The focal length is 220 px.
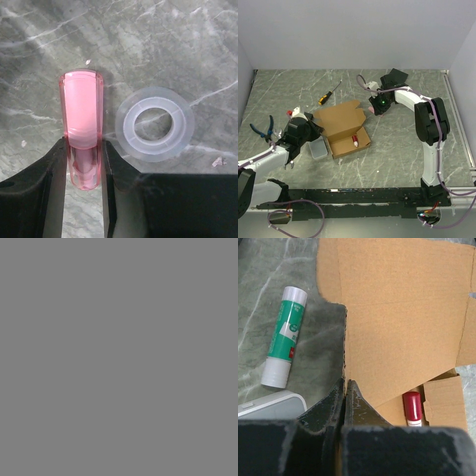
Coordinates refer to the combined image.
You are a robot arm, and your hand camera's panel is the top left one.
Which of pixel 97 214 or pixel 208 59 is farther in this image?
pixel 97 214

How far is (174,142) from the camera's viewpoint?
154 mm

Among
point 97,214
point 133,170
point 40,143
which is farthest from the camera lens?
point 97,214

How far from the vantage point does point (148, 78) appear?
13.9 cm

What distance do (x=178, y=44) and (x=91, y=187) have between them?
11.2 cm

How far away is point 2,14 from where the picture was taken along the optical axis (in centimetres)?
12.1

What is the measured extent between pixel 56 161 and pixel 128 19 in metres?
0.090

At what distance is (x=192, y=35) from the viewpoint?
0.132 meters

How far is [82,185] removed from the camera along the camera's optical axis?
15.4cm

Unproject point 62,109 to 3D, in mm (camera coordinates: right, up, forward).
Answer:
(-36, 6, 136)

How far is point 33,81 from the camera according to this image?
0.445ft

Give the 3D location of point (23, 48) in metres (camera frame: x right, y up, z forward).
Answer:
(-0.060, 0.044, 0.128)

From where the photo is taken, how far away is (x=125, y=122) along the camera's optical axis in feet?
0.485

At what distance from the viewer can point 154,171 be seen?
0.163m

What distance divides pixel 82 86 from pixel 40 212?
0.253ft

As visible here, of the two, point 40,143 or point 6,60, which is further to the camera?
point 40,143

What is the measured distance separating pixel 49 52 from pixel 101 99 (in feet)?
0.145
